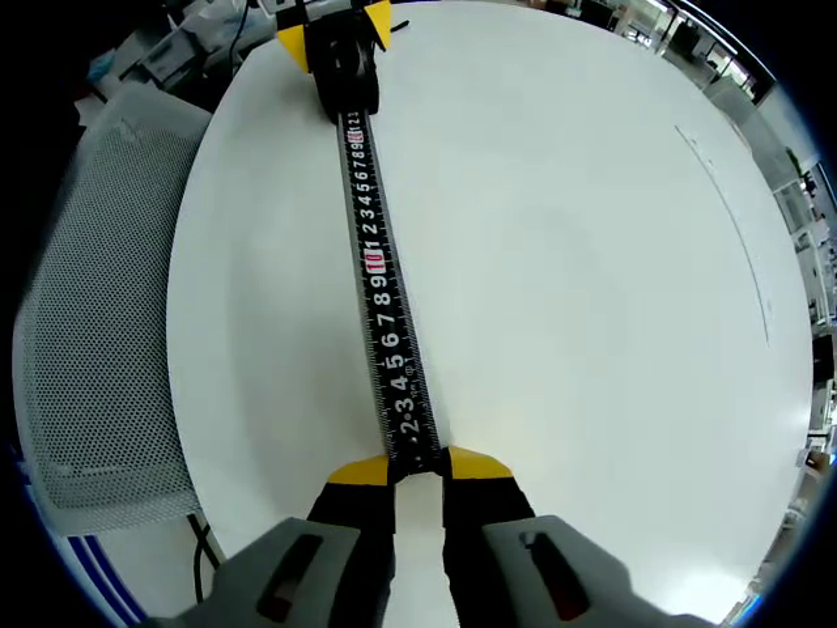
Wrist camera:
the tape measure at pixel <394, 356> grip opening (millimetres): 22
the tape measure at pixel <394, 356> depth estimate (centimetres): 12.2
